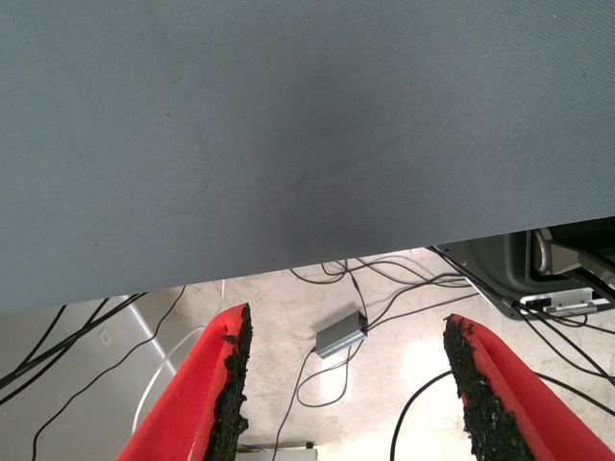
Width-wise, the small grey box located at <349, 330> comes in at 0.10m.
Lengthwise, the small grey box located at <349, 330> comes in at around 0.23m.
